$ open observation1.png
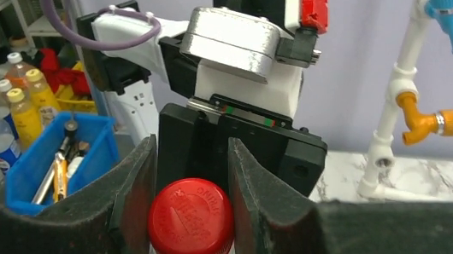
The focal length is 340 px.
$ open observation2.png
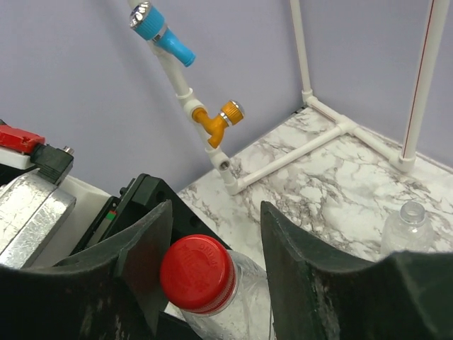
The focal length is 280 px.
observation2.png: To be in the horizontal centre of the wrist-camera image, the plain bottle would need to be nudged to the left.
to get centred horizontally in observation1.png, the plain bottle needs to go right.
